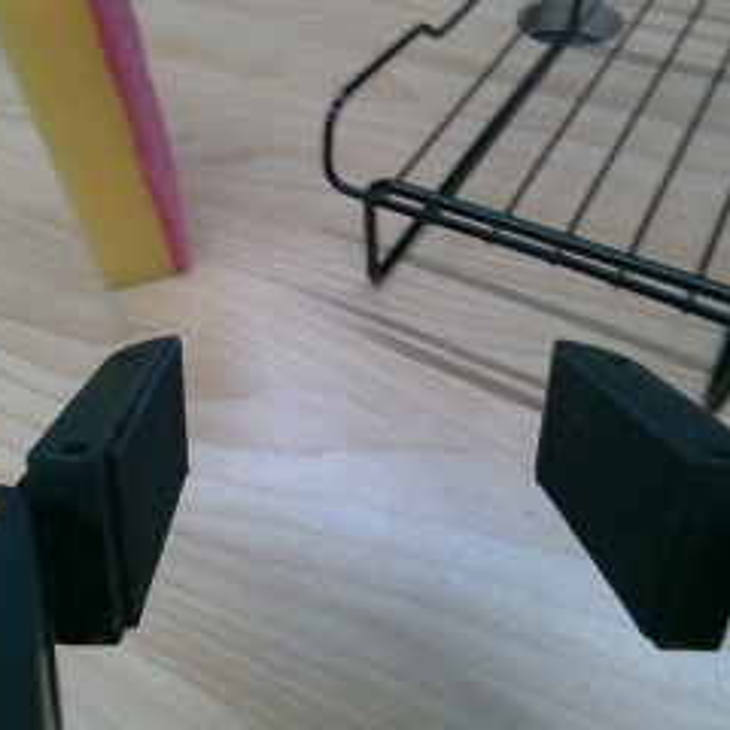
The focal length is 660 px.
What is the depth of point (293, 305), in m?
0.222
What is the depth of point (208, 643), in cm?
16.1
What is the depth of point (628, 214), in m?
0.238
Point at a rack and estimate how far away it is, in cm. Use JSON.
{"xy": [698, 83], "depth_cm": 28.1}
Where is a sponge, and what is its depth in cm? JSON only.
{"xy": [71, 38], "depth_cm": 16.3}
